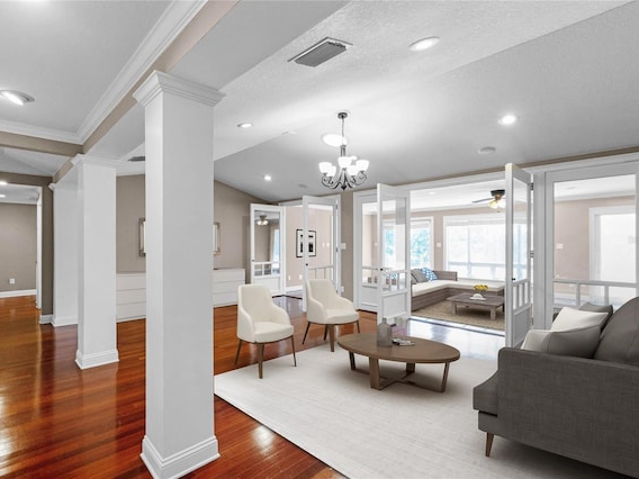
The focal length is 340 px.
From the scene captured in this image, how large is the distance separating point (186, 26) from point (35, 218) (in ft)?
30.4

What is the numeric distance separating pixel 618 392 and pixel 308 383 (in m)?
2.20

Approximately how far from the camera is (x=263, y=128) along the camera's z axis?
367 cm

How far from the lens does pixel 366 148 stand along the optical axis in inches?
196

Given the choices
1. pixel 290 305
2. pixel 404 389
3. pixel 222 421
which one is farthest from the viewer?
pixel 290 305

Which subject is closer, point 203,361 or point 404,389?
point 203,361

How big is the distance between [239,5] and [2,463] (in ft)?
9.27

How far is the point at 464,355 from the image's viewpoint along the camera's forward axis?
3984 millimetres

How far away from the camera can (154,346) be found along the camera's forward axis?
1.93m

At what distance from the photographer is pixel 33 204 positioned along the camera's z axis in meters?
8.30

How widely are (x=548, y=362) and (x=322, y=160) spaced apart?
14.2 ft

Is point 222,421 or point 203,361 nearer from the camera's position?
point 203,361

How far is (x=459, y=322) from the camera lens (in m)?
5.66

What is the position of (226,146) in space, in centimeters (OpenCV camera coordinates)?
(-120, -120, 439)

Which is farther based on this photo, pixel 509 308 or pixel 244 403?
pixel 509 308

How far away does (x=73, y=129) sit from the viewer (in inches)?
140

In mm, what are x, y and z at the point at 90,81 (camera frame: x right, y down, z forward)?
(-1724, -1189, 2523)

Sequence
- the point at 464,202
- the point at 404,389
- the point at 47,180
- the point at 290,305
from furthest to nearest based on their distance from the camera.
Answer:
1. the point at 464,202
2. the point at 290,305
3. the point at 47,180
4. the point at 404,389

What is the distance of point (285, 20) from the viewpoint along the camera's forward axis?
142cm

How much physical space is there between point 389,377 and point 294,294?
215 inches

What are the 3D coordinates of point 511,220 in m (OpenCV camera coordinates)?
(2.10, -0.20, 3.84)

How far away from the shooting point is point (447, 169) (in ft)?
17.4

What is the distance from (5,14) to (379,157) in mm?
4335
